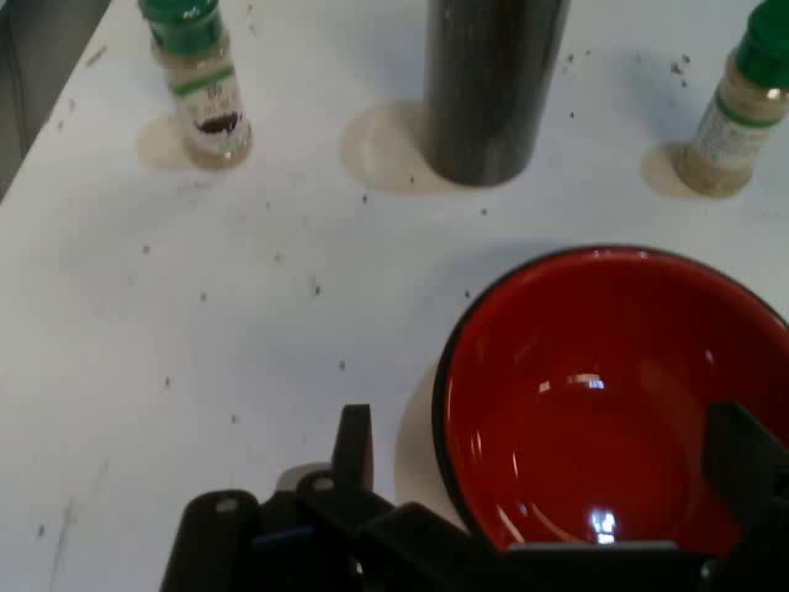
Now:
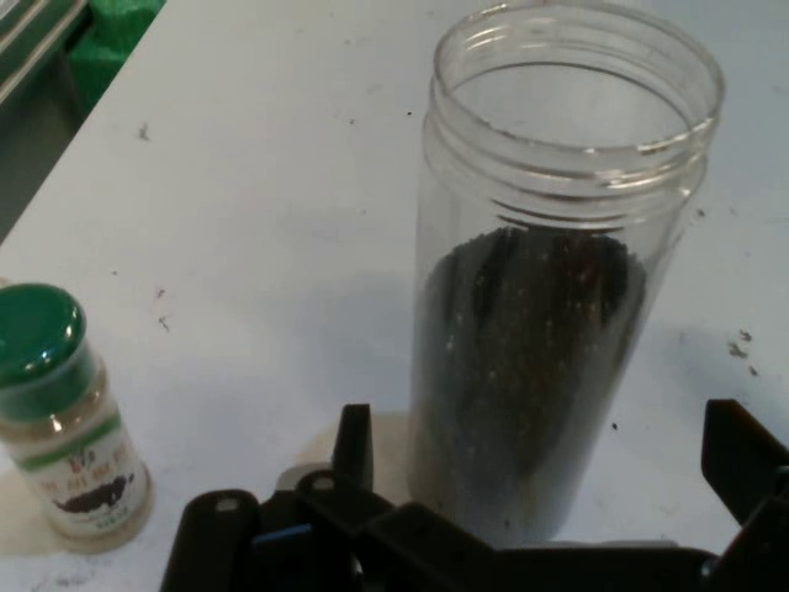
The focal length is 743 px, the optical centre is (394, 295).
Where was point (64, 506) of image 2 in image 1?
[201, 127]
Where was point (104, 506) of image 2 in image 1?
[224, 131]
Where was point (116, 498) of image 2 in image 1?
[232, 128]
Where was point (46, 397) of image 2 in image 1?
[194, 39]
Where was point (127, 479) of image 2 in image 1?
[238, 116]
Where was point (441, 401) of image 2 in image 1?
[439, 58]
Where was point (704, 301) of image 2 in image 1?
[663, 33]
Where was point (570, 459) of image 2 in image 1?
[522, 109]
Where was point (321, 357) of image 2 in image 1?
[366, 60]
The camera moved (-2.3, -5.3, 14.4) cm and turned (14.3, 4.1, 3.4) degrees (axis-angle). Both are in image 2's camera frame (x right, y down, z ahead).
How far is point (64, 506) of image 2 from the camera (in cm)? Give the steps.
Same point in image 1: (201, 127)
Lens distortion: small
Without the rotation = (201, 127) rotated by (-14.3, -4.1, -3.4) degrees = (144, 327)
Shift in y = 327 - 506 = -179 px
Pixels from centre = 327 - 295 = 32 px
Depth = (focal length * move down - pixels from centre * move ahead) / shift = (743 * (-5.3) - 32 * 14.4) / (-179) = (-3937.9 - 460.8) / (-179) = -4398.7 / (-179) = 24.6 cm
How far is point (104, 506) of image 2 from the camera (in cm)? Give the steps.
Same point in image 1: (224, 131)
Lens distortion: small
Without the rotation = (224, 131) rotated by (-14.3, -4.1, -3.4) degrees = (167, 330)
Shift in y = 330 - 506 = -176 px
Pixels from centre = 330 - 295 = 35 px
Depth = (focal length * move down - pixels from centre * move ahead) / shift = (743 * (-5.3) - 35 * 14.4) / (-176) = (-3937.9 - 504) / (-176) = -4441.9 / (-176) = 25.2 cm
